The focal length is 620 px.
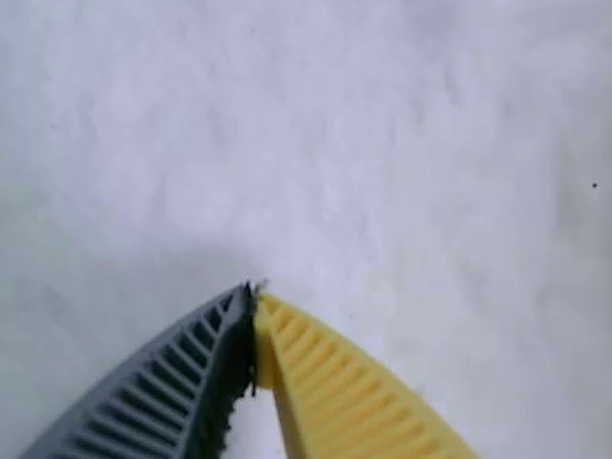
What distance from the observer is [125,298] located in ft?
0.470

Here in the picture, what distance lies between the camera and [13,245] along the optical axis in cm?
14.5

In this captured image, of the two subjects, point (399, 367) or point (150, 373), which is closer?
point (150, 373)

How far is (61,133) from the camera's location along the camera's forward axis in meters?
0.148

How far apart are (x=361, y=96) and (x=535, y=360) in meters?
0.072

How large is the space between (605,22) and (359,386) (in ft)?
0.357

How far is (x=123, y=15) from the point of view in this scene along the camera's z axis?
151 millimetres

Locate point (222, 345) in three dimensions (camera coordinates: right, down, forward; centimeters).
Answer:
(-1.5, 2.0, 10.8)

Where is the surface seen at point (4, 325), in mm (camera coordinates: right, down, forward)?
(-69, 22, 143)

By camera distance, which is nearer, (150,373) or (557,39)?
(150,373)

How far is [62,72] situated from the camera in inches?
5.88

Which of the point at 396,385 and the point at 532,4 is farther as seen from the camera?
the point at 532,4

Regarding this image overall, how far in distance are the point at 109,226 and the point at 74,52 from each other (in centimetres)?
4.4

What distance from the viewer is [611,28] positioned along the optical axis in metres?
0.148

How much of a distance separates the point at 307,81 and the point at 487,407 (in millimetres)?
85

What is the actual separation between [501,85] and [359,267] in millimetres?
55

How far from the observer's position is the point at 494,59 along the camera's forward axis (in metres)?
0.148

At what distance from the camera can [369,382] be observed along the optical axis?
0.100 metres

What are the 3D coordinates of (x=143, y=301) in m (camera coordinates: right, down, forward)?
(-0.037, 0.017, 0.143)

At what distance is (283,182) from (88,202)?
4.6 cm

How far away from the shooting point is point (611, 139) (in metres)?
0.145
